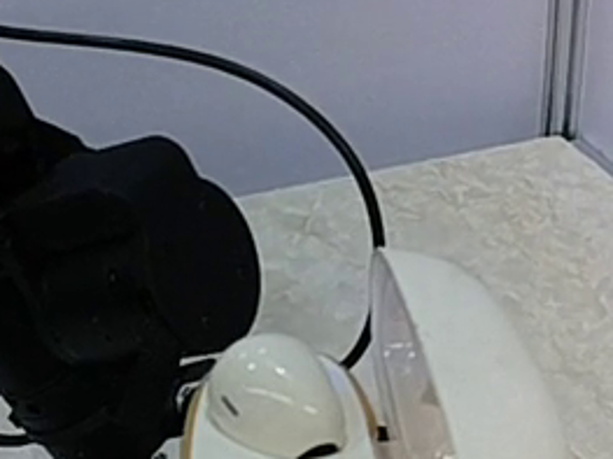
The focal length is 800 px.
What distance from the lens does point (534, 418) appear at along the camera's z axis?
71 millimetres

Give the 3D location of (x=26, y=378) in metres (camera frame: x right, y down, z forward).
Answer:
(-0.104, 0.056, 0.280)

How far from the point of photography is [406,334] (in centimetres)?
8.4

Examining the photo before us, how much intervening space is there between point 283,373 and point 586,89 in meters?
0.764

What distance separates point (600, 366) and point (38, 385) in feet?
1.195

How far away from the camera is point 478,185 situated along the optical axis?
70.5cm

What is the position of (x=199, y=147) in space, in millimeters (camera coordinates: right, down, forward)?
(-101, -76, 740)

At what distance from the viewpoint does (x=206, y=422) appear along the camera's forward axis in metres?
0.089

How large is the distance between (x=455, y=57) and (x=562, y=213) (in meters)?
0.204

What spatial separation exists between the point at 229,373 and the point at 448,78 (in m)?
0.724

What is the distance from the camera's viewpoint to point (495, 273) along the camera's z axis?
1.949 feet

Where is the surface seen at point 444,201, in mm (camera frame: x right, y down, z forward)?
(120, -24, 689)

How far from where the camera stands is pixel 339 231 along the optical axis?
2.157ft

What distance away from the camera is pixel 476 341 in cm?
7.9

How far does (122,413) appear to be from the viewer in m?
0.298

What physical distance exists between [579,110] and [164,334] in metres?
0.668

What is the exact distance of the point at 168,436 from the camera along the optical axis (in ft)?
1.035
